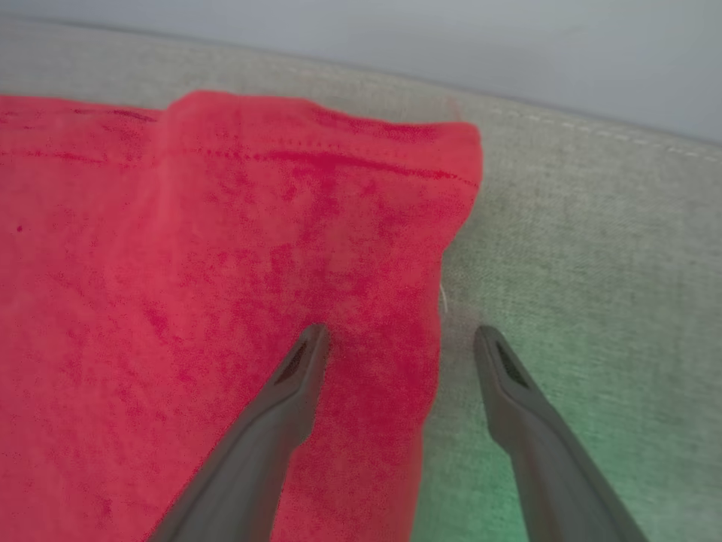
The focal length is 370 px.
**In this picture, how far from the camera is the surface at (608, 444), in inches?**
4.4 in

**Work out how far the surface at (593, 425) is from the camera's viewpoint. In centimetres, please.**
11.4 cm

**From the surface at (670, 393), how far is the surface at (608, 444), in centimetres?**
2.6 cm

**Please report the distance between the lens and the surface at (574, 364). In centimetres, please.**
11.4 cm

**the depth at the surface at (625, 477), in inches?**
4.3 in

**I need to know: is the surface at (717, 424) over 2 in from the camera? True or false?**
true

